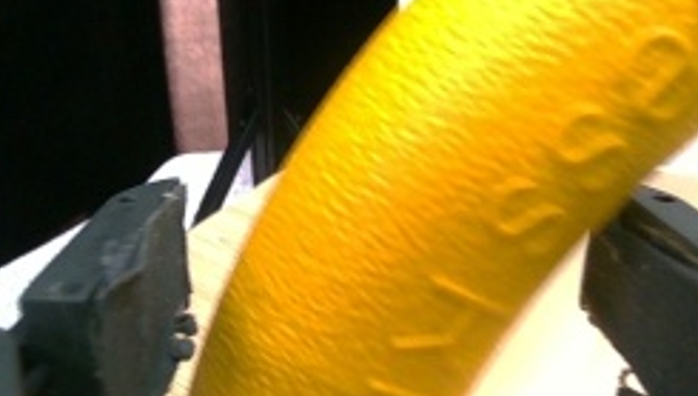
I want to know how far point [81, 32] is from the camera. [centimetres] Estimated at 116.4cm.
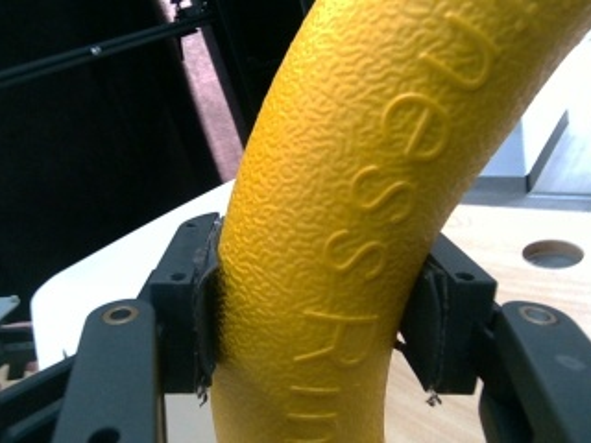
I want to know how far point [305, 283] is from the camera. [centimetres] Estimated at 7.0cm.
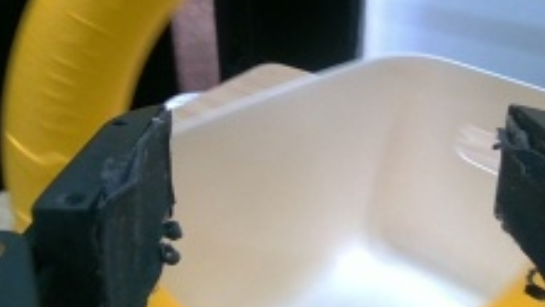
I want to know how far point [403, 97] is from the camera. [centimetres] Estimated at 36.5cm.
